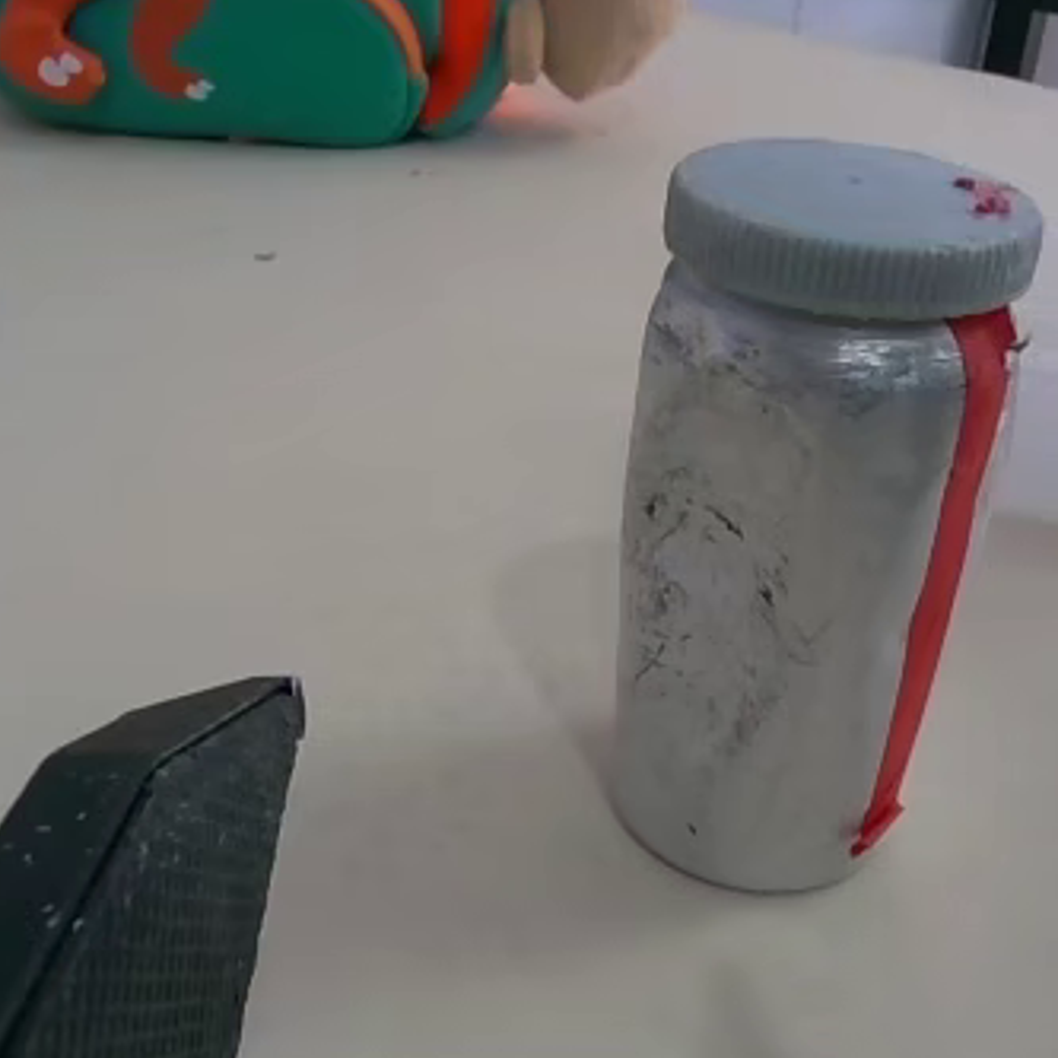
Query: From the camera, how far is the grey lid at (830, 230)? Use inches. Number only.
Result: 6
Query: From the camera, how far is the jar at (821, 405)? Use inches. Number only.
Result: 6
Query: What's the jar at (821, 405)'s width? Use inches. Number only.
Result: 2
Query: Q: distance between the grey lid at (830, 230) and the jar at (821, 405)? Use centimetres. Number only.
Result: 2
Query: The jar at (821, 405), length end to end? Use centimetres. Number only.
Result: 11
